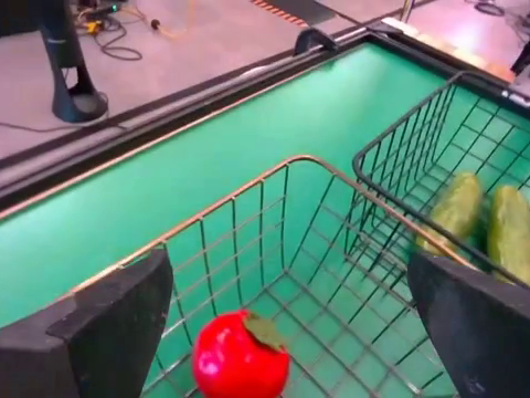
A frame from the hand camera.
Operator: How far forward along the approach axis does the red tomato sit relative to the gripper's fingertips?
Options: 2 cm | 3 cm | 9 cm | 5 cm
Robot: 9 cm
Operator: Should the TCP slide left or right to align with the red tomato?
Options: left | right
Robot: left
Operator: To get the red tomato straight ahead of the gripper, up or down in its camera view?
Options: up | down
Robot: down
